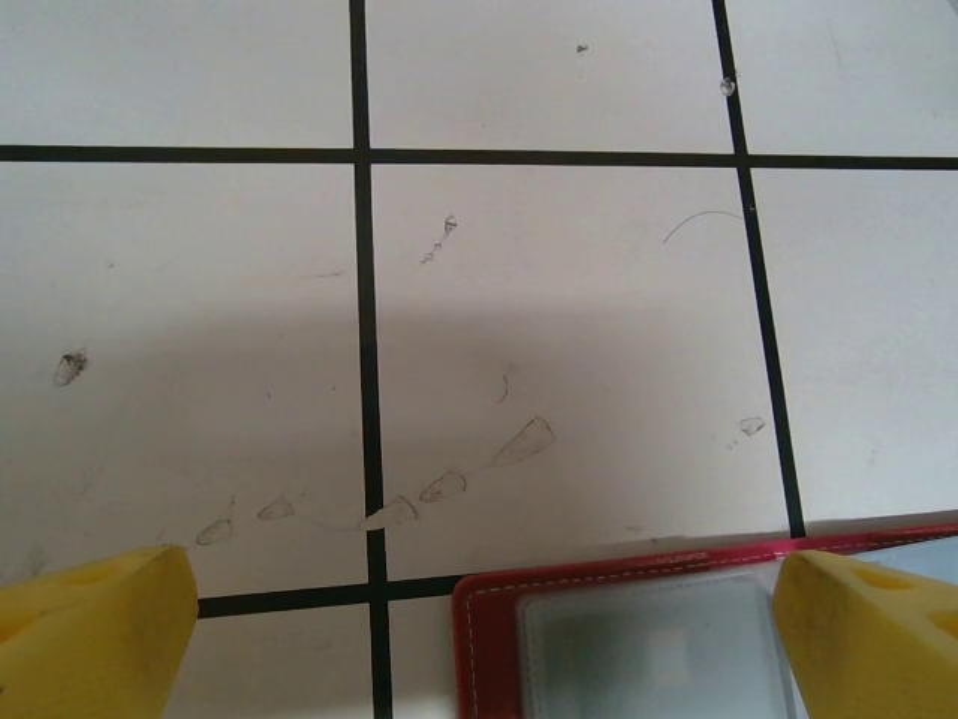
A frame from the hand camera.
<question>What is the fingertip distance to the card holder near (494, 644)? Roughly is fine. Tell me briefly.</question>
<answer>Around 4 cm to the card holder near (494, 644).</answer>
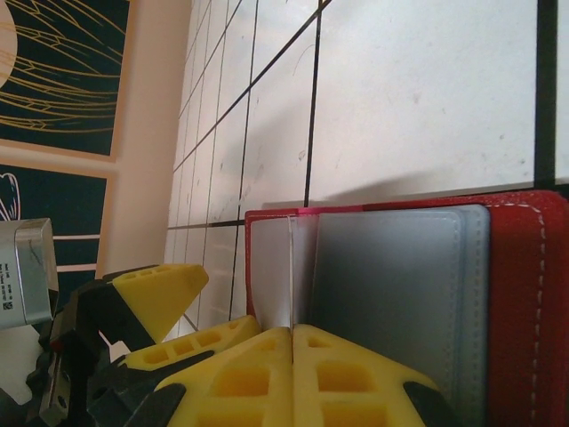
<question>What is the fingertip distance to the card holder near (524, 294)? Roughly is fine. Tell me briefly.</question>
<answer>Around 6 cm to the card holder near (524, 294).</answer>
